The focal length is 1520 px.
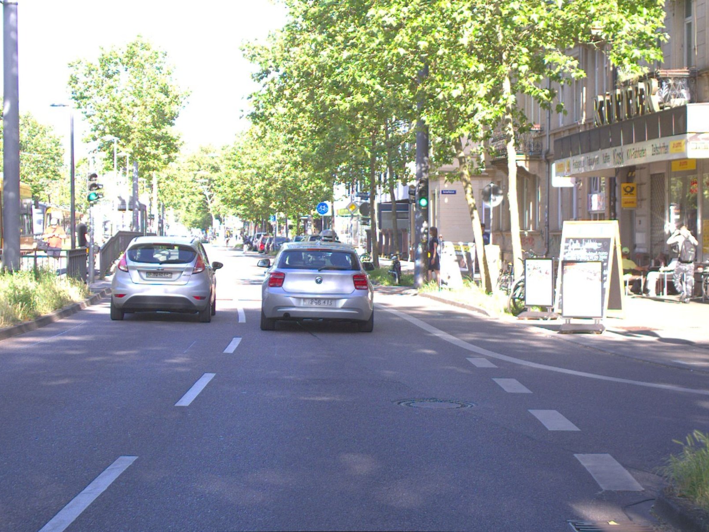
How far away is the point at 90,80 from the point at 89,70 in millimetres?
553

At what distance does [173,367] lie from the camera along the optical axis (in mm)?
17108

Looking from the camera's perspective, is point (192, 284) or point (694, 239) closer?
point (192, 284)

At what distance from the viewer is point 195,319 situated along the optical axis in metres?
27.1

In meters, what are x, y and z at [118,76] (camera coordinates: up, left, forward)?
(9.02, 11.24, 72.36)

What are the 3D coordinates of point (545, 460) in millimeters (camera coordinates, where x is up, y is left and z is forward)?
(-1345, -1327, 10588)

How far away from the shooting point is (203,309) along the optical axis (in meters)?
24.7

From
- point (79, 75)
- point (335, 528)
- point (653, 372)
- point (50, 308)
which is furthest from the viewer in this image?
point (79, 75)

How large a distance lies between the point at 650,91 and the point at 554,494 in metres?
28.6

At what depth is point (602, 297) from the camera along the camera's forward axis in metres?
24.2

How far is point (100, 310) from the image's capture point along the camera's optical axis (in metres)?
29.1

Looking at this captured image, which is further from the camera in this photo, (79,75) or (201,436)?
(79,75)

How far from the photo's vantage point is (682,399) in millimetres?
15091

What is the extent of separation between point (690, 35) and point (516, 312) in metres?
11.9

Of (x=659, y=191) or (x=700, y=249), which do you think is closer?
(x=700, y=249)

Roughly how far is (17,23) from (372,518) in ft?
77.5

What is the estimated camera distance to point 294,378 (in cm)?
1622

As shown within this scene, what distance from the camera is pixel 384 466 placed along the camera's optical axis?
10.2 metres

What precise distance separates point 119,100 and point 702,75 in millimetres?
39496

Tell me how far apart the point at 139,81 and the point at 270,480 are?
65.3 metres

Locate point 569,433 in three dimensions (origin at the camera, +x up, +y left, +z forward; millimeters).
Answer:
(-1318, -1699, 12039)

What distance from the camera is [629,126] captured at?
37.4 meters

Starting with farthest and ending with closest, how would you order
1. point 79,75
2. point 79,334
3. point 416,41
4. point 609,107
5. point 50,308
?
point 79,75 → point 609,107 → point 416,41 → point 50,308 → point 79,334
